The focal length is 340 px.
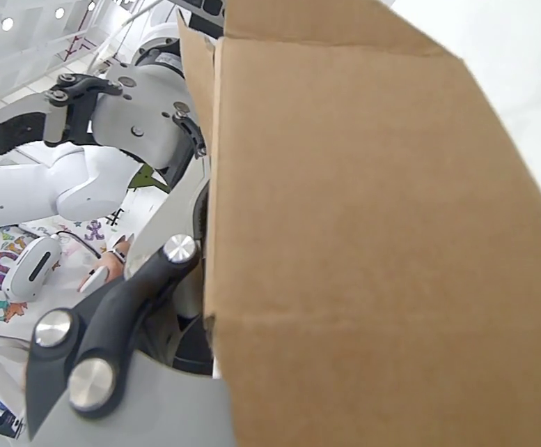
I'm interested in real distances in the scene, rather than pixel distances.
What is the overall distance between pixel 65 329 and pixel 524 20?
373mm

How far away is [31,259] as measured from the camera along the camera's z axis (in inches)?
27.77

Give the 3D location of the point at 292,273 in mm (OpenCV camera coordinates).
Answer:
(4, 8, 65)

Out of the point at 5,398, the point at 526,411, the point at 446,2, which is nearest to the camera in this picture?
the point at 526,411

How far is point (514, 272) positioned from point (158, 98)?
193 millimetres

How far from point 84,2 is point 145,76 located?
6.123 m

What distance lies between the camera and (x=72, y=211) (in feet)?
1.436

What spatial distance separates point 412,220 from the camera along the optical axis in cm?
7.2

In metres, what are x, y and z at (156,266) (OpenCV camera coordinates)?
(-0.027, 0.010, 0.081)

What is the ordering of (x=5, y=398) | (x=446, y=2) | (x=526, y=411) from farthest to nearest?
1. (x=5, y=398)
2. (x=446, y=2)
3. (x=526, y=411)

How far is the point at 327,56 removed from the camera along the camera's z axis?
91 mm

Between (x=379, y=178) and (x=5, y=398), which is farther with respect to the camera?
(x=5, y=398)

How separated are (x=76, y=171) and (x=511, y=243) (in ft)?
1.557

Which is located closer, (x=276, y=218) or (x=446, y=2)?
(x=276, y=218)

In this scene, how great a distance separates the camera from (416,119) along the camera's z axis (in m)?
0.085

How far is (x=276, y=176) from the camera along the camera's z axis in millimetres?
73

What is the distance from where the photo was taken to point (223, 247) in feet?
0.213

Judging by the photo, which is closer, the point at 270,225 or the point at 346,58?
the point at 270,225

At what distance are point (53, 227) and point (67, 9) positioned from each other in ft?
18.123

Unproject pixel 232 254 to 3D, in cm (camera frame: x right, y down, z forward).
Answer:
(-0.7, 0.5, 6.5)

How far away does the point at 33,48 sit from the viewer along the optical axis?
421.5cm

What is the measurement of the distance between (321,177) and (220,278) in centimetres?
3.1

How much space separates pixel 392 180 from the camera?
0.076 metres
